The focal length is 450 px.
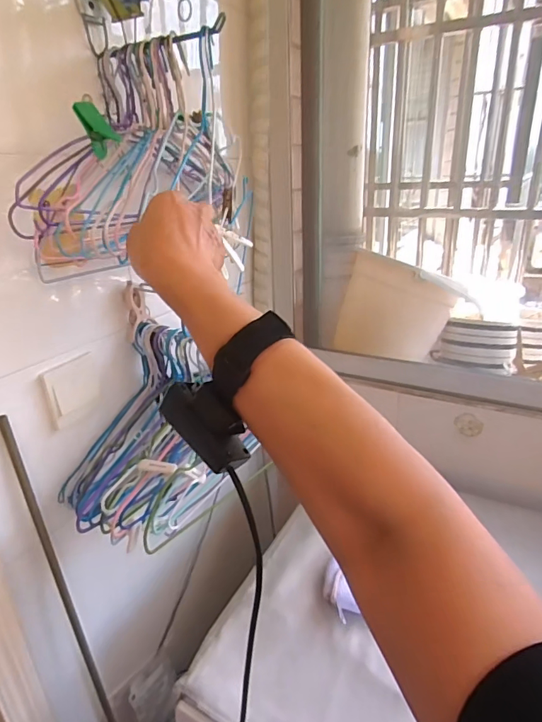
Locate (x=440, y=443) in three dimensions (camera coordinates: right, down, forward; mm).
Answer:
(371, 181, 976)

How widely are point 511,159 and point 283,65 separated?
809mm

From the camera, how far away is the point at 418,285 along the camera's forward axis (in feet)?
3.237

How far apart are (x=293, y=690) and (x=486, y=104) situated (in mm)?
1522

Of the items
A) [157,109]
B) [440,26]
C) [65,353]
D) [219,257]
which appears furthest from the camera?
[440,26]

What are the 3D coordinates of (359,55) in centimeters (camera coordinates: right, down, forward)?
(20.3, -70.0, 102.2)

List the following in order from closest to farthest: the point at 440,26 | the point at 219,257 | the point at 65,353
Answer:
the point at 219,257
the point at 65,353
the point at 440,26

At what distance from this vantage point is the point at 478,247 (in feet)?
4.695

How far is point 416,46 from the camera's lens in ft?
4.349

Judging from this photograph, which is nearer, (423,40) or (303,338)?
(303,338)

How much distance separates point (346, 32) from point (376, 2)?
47.4 cm

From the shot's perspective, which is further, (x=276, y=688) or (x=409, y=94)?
(x=409, y=94)

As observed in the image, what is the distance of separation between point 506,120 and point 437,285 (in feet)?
2.222

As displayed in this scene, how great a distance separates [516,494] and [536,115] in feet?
3.273

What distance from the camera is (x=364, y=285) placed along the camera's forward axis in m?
1.061

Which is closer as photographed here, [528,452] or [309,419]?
[309,419]

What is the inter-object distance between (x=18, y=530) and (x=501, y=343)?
101.9cm

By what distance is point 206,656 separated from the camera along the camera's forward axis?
599mm

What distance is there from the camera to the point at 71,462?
0.638m

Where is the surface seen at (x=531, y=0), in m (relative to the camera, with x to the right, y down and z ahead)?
(0.676, -0.936, 1.160)

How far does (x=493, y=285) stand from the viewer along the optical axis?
3.860 feet

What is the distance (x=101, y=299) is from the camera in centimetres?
65.9

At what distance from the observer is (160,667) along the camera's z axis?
0.873 meters
